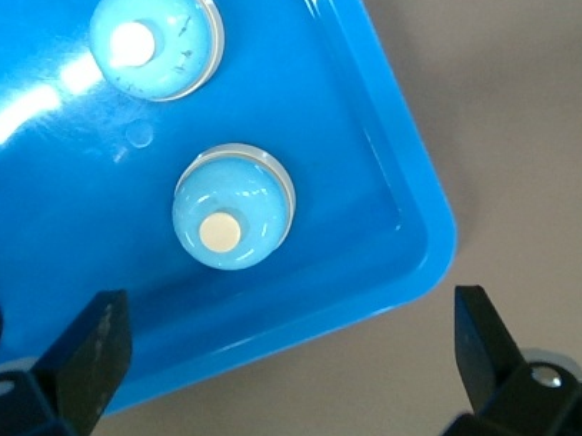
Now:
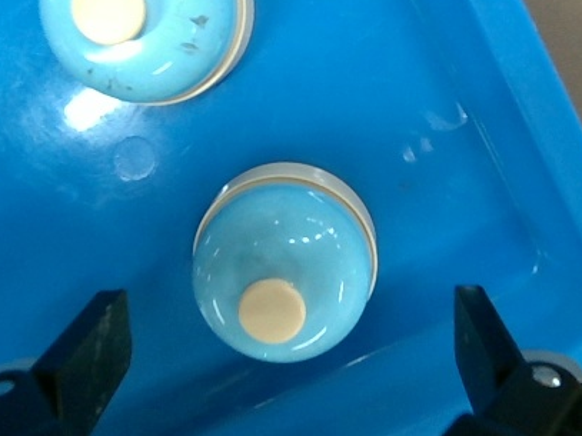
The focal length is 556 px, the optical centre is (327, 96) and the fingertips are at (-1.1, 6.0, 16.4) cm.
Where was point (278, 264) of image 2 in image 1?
[226, 205]
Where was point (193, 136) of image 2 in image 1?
[180, 121]
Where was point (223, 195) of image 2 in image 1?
[197, 160]
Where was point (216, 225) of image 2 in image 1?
[189, 180]
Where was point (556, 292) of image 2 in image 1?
[406, 241]
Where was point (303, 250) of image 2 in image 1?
[243, 198]
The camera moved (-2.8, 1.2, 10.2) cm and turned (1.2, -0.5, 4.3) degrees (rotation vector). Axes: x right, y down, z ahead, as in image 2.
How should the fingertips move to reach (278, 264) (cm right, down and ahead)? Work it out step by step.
Same point in image 1: (226, 205)
Lens distortion: small
With the camera's turn undone = (226, 205) rotated by (-1.2, 0.5, -4.3) degrees = (239, 224)
Parallax in y = 224 - 264 = -40 px
Pixels from centre = 224 - 96 = 128 px
Depth = (focal length * move down - pixels from centre * move ahead) / parallax = (556 * 1.2 - 128 * 10.2) / (-40) = (667.2 - 1305.6) / (-40) = -638.4 / (-40) = 16.0 cm
Right of the camera = (x - centre x) * depth / focal length = (278 - 327) * 16.0 / 556 = -1.4 cm
Down from the camera = (y - centre y) * depth / focal length = (264 - 96) * 16.0 / 556 = 4.8 cm
From the fingertips = (right, down, depth) - fingertips = (-1.4, 4.8, 16.0) - (-1.1, 6.0, 16.4) = (-0.3, -1.2, -0.4) cm
Between the fingers? maybe
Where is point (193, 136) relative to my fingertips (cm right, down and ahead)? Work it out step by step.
Same point in image 1: (180, 121)
Lens distortion: small
With the camera's turn undone = (180, 121) rotated by (-1.2, 0.5, -4.3) degrees = (188, 143)
Parallax in y = 143 - 136 = 7 px, too small to triangulate
Estimated depth: about 19.7 cm
Right of the camera = (x - centre x) * depth / focal length = (193 - 327) * 19.7 / 556 = -4.7 cm
Down from the camera = (y - centre y) * depth / focal length = (136 - 96) * 19.7 / 556 = 1.4 cm
From the fingertips = (right, down, depth) - fingertips = (-4.7, 1.4, 19.7) - (-1.1, 6.0, 16.4) = (-3.6, -4.6, 3.3) cm
Between the fingers? no
